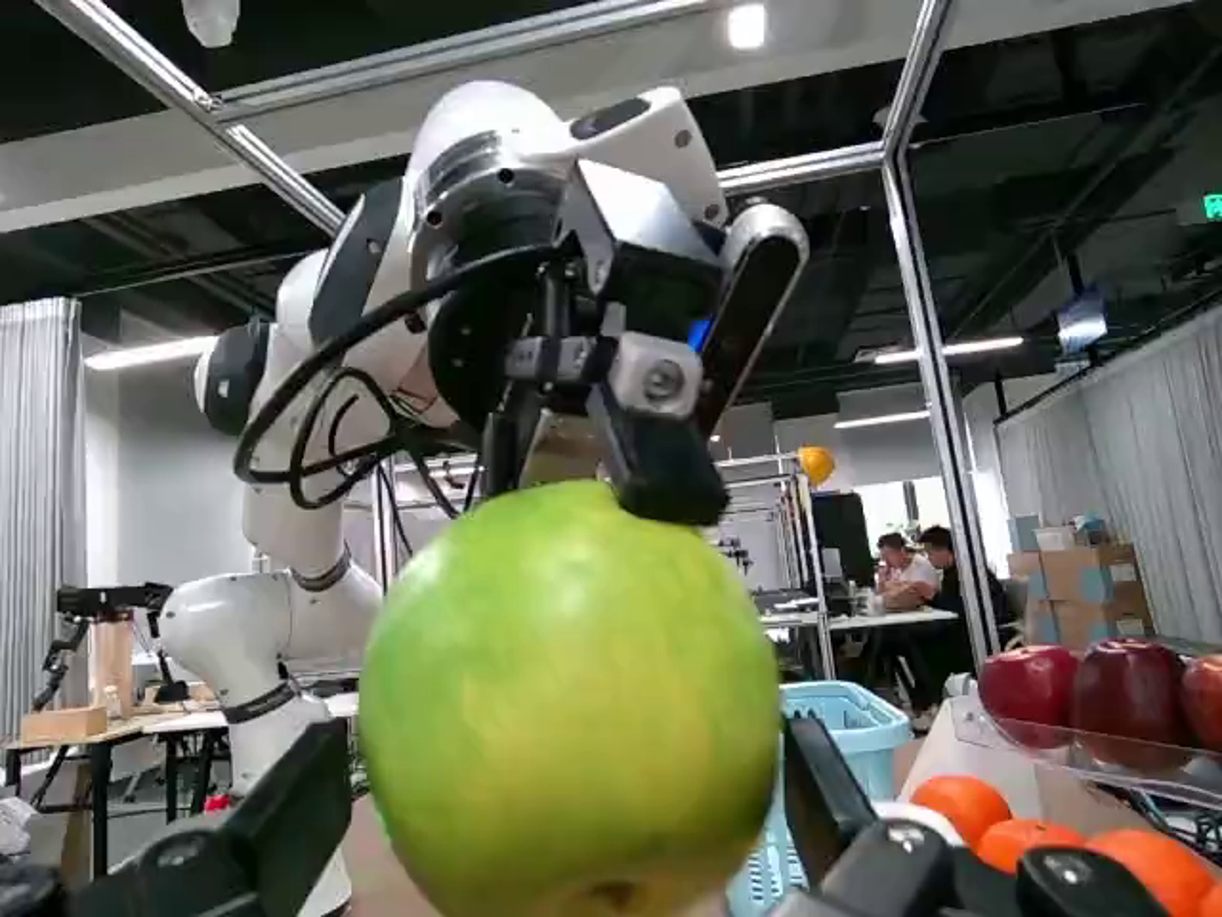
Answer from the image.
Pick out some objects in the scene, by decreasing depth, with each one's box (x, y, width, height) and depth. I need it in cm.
gray curtain: [0, 298, 86, 439]; 305.5 cm
cardboard box: [21, 705, 88, 38]; 254.7 cm
blue plastic basket: [727, 682, 184, 235]; 70.2 cm
red apple: [980, 646, 99, 103]; 54.4 cm
orange fruit: [911, 776, 101, 72]; 53.7 cm
red apple: [1071, 638, 120, 134]; 47.8 cm
clear plastic tray: [949, 695, 273, 115]; 43.0 cm
orange fruit: [1086, 829, 128, 88]; 39.4 cm

